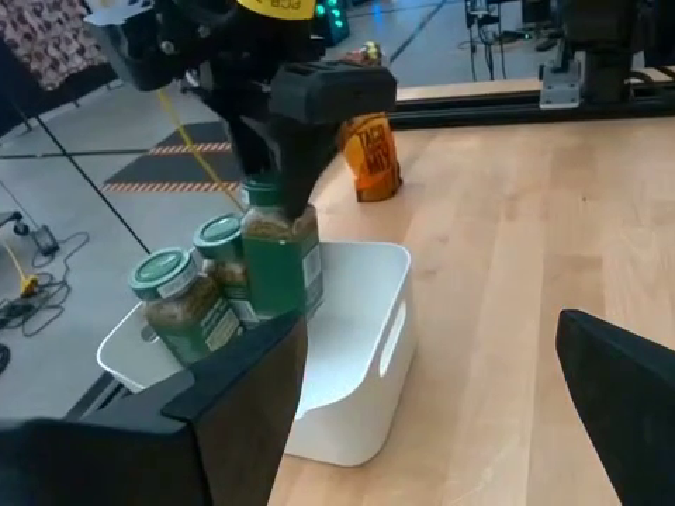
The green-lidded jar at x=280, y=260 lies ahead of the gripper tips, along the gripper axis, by 7.8 inches.
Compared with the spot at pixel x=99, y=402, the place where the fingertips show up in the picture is higher.
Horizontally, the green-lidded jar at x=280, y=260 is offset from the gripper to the left.
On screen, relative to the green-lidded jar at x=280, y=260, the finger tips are lower.
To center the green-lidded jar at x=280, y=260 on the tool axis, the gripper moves 3.4 inches to the left and 2.1 inches down.
